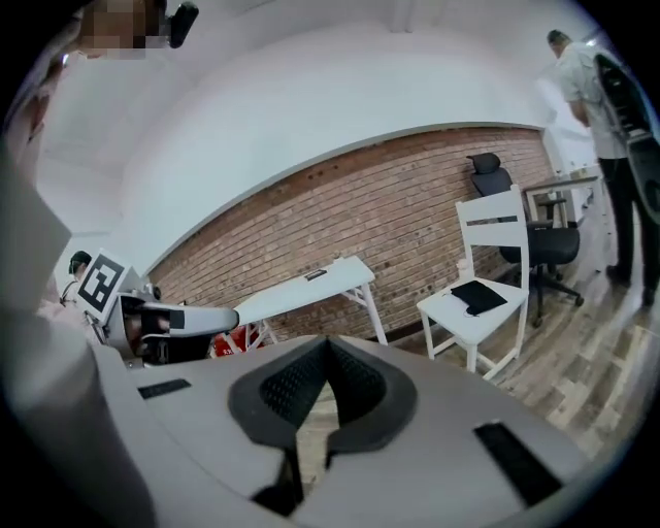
The range from the camera to the surface at [262, 271] is 109.2 centimeters.
As far as I can tell, the surface at [256, 331] is 114.0 centimeters from the camera.
Seen from the camera, the surface at [272, 215] lies at a depth of 103.5 centimeters.
Of the surface at [237, 342] and the surface at [225, 328], the one sitting further away is the surface at [237, 342].
Measured from the camera, the surface at [407, 286] is 102.8 centimeters away.
The real-world distance between the surface at [225, 328] and the surface at [262, 271] is approximately 102.8 centimeters.
